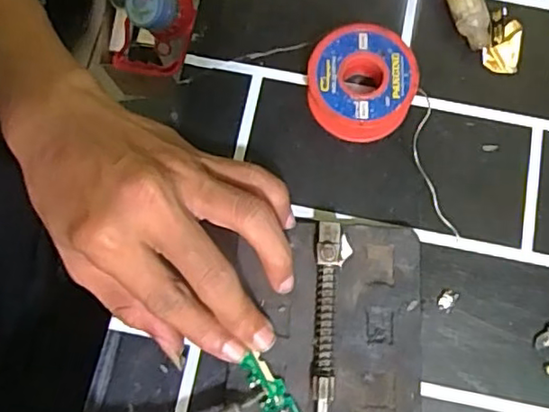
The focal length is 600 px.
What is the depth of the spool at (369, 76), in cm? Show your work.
Endpoints: (363, 23), (363, 143)
Actual span ~ 6.2 cm
Span in the image = 143 - 23 = 120 px
Depth = focal length * actual span / span in the image = 600 * 6.2 / 120 = 31.0 cm
